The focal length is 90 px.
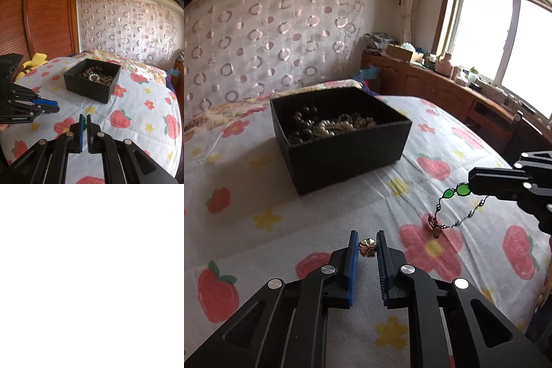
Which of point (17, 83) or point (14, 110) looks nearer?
point (14, 110)

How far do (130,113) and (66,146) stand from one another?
17.3cm

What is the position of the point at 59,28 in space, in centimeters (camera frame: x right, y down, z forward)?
(-40.8, -84.2, 85.2)

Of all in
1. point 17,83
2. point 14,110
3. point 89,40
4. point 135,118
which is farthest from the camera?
point 89,40

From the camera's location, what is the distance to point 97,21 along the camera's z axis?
1.529 metres

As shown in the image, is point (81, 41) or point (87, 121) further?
point (81, 41)

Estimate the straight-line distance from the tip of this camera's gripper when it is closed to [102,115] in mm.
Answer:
70

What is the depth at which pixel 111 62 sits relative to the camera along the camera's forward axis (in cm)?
109.4

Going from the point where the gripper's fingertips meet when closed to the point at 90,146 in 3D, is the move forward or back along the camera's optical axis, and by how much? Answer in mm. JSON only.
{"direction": "back", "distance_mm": 60}

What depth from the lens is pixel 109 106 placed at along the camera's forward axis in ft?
0.679

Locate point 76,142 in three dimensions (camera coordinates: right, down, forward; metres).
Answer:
(-0.013, 0.046, 0.069)

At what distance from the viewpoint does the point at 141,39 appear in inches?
54.55

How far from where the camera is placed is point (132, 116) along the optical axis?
0.185m

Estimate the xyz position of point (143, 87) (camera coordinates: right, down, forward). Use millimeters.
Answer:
(180, -15, 265)

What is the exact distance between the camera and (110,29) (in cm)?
155.1

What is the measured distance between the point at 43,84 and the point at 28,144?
0.706ft

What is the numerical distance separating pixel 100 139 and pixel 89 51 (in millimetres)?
1394

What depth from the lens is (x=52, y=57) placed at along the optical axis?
966 millimetres

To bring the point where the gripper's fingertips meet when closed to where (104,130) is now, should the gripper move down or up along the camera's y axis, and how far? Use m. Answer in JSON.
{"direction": "down", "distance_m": 0.035}

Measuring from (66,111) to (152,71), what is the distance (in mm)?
1207

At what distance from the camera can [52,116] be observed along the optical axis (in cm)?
18.3

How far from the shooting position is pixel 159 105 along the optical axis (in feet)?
0.671

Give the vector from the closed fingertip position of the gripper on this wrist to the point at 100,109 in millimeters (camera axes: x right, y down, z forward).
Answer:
(30, -2, 75)

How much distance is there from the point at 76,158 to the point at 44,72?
1.214ft

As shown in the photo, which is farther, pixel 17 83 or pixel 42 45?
pixel 42 45

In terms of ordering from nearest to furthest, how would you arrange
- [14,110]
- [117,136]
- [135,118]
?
[14,110], [117,136], [135,118]

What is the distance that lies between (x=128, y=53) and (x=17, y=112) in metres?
2.114
